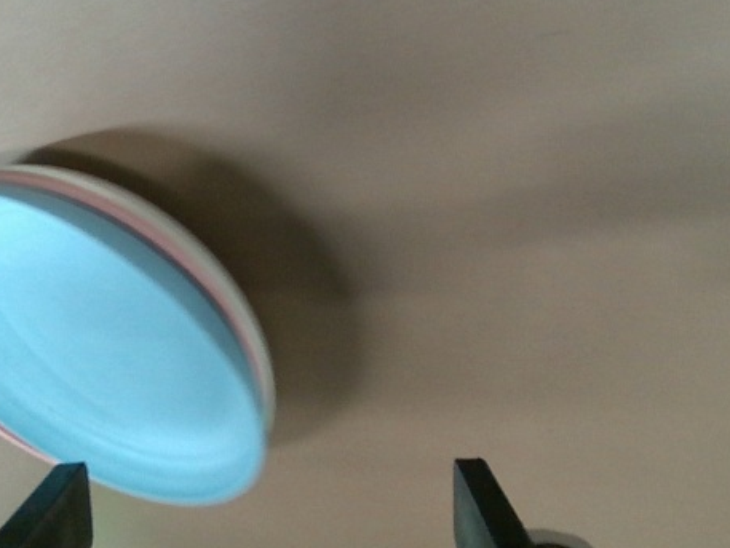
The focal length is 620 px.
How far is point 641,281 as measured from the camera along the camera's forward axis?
0.231 metres

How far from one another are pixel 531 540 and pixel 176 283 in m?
0.154

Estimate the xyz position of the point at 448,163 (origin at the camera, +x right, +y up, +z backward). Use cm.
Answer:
(2.9, 4.0, -22.3)

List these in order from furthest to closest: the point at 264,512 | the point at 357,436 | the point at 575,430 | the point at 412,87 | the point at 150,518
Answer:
the point at 150,518
the point at 264,512
the point at 357,436
the point at 575,430
the point at 412,87

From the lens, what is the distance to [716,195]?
0.207 meters

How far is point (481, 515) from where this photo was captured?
12.7 centimetres

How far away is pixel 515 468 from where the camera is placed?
11.92 inches

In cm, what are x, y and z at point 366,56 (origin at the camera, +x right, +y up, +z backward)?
(0.0, 7.4, -20.8)

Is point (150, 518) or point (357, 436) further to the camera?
point (150, 518)

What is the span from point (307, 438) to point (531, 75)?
219 millimetres

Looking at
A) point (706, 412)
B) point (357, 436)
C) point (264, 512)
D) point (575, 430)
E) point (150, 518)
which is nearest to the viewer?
point (706, 412)

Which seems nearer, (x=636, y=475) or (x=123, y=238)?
(x=123, y=238)

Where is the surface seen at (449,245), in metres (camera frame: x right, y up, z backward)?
(0.032, 0.011, -0.242)

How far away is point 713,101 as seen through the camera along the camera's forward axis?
0.190 m

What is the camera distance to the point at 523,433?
28.9cm

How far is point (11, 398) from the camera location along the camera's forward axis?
0.326 metres

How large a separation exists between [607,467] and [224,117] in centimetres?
22.5

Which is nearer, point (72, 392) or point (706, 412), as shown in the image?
point (706, 412)

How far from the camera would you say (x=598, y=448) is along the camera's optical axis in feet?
0.925

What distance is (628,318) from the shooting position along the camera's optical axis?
24.1 centimetres

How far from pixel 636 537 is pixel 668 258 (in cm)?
15.7

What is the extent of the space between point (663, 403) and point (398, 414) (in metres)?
0.114

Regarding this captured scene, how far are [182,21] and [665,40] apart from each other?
0.159m
